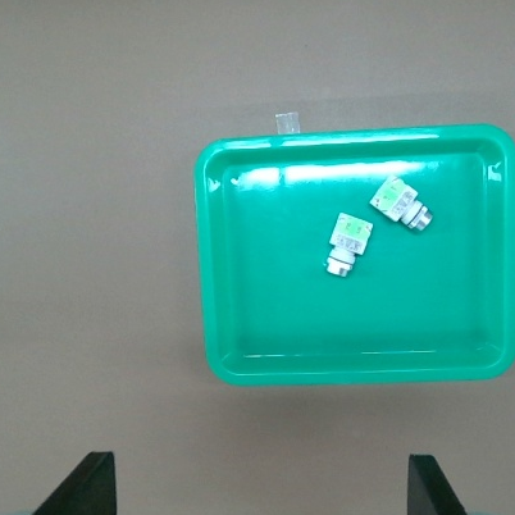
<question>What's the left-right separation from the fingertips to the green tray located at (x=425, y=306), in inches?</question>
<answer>The horizontal offset in the image from the tool tip to the green tray located at (x=425, y=306) is 6.1 inches to the right.</answer>
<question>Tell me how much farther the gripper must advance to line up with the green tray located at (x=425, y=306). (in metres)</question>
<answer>Only counting the approach direction, the green tray located at (x=425, y=306) is forward of the fingertip plane by 0.390 metres.</answer>
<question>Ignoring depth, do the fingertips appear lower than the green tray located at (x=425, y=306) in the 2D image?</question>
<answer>Yes.</answer>
